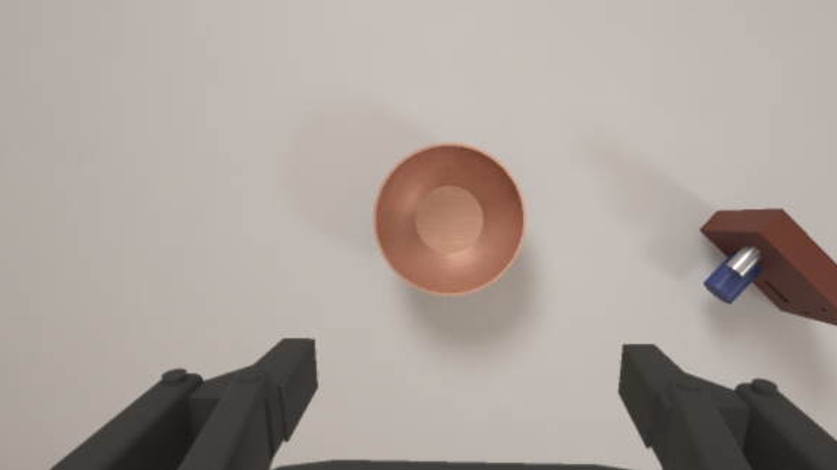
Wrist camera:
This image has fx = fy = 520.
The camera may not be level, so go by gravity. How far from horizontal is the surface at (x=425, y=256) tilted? About 41 deg
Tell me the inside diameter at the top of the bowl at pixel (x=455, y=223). About 10 centimeters
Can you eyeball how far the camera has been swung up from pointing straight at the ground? About 3 deg
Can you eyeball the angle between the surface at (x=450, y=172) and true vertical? About 46 deg
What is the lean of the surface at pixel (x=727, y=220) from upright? About 0 deg
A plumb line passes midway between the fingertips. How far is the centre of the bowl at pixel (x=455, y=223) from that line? About 4 centimeters
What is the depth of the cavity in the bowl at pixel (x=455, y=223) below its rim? About 4 centimeters
